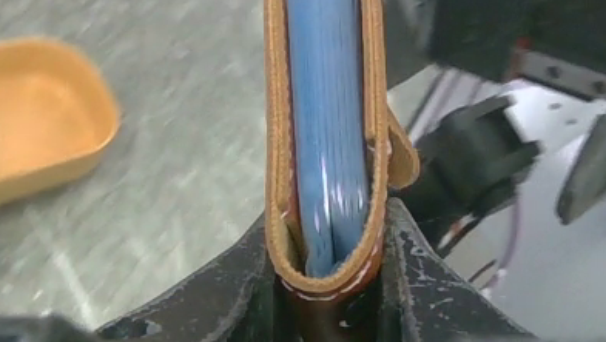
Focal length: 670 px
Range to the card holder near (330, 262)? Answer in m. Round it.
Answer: 0.11 m
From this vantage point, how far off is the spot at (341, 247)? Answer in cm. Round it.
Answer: 11 cm
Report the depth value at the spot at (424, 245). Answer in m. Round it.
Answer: 0.11 m
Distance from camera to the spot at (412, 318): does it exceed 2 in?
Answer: yes
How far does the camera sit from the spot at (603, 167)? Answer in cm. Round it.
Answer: 19 cm
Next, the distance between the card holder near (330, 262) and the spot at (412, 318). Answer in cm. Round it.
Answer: 3 cm
